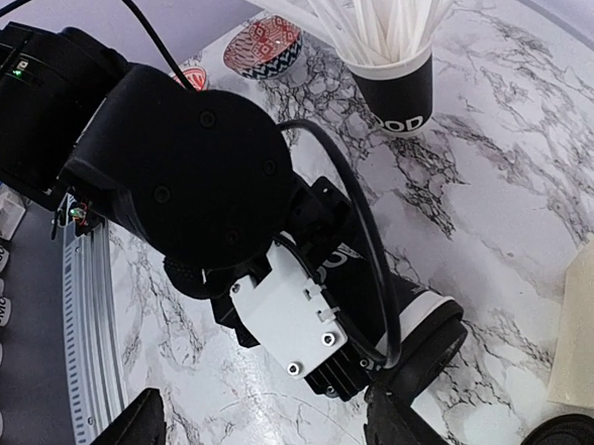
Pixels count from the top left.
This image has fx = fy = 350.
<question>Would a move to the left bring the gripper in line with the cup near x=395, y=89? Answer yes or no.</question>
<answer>no</answer>
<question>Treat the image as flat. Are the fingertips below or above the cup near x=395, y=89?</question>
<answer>below</answer>
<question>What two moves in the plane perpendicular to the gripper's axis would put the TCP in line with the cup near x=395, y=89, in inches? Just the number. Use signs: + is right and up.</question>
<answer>(4.4, 3.1)</answer>
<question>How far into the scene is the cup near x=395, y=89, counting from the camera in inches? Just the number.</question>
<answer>10.4</answer>
